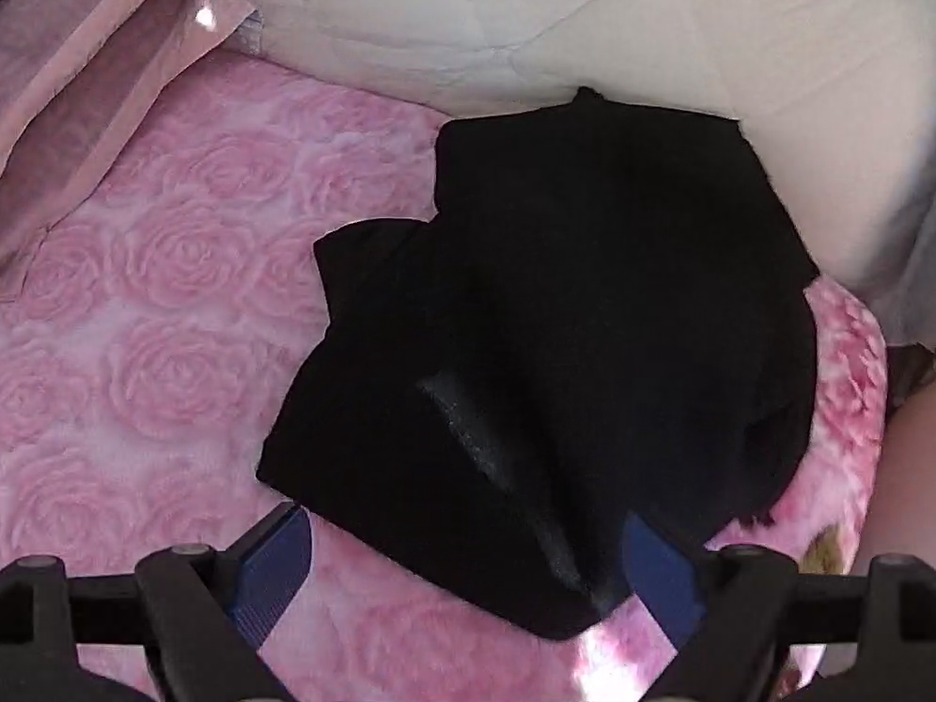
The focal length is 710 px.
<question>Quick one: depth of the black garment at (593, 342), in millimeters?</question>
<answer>Its depth is about 447 millimeters.</answer>
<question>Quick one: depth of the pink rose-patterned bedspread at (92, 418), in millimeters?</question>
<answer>Its depth is about 506 millimeters.</answer>
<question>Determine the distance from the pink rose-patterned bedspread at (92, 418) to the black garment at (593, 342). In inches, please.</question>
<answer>Approximately 15.3 inches.</answer>
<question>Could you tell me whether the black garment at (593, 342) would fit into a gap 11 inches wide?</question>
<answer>No</answer>
